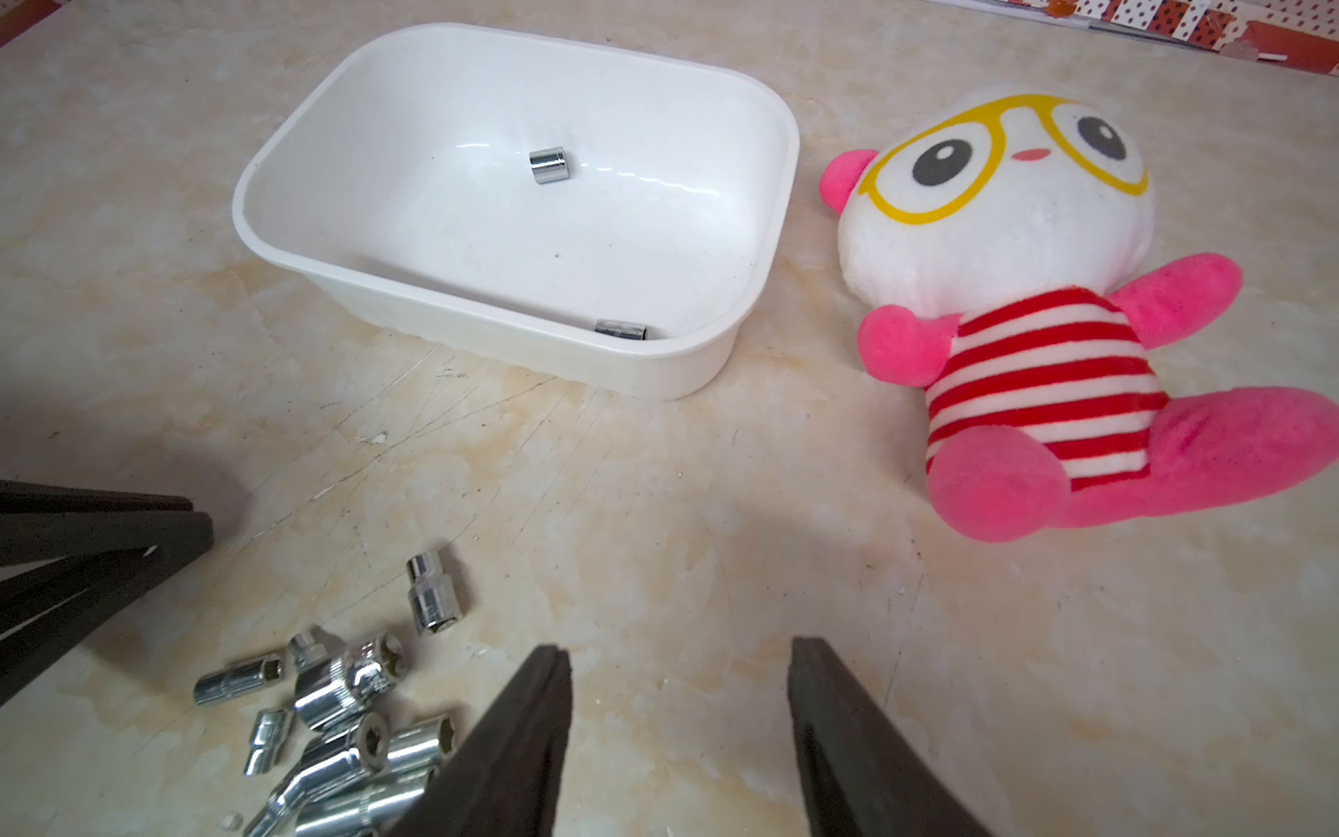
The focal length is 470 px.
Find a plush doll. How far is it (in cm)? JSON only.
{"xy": [997, 219], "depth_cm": 18.0}
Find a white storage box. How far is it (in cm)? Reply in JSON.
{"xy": [392, 199], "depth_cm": 28.9}
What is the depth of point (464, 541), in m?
0.21
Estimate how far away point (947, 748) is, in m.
0.18
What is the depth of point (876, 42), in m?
0.36
